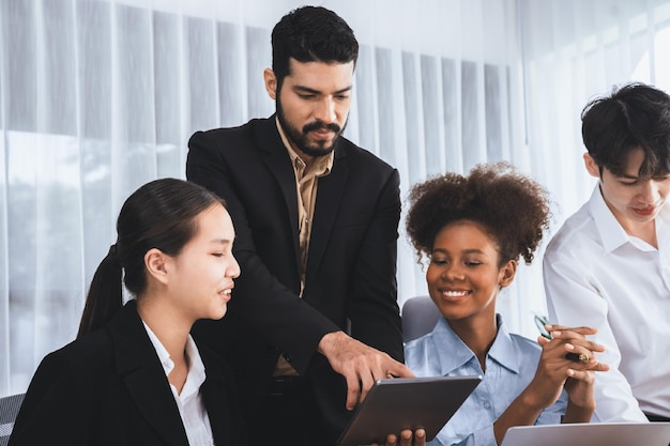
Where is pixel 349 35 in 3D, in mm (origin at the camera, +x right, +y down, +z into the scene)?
(30, -384, 1682)

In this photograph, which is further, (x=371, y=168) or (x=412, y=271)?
(x=412, y=271)

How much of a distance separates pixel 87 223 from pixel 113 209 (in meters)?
0.10

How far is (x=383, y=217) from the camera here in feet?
6.02

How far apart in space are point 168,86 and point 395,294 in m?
1.53

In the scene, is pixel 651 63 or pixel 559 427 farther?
pixel 651 63

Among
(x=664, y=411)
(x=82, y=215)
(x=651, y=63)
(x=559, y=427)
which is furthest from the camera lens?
(x=651, y=63)

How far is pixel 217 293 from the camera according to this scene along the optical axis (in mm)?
1518

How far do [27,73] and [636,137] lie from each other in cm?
195

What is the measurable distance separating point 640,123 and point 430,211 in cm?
52

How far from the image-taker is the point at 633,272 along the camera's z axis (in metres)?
1.92

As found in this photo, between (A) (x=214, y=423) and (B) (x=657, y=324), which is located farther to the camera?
(B) (x=657, y=324)

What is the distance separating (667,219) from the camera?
197 centimetres

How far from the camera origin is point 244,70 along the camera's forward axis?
10.4 ft

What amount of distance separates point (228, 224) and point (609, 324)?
3.03ft

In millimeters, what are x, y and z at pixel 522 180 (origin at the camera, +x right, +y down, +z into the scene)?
(484, -110, 2117)

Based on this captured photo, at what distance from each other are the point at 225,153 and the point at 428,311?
0.69 m

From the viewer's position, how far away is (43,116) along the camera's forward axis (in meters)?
2.76

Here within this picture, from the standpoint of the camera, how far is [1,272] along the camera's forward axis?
264 centimetres

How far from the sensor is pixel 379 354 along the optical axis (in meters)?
1.38

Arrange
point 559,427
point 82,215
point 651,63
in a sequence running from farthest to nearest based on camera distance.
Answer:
point 651,63, point 82,215, point 559,427

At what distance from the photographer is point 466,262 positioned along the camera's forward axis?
73.7 inches

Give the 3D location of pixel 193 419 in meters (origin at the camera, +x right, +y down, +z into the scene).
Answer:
(-0.26, 0.37, 1.53)
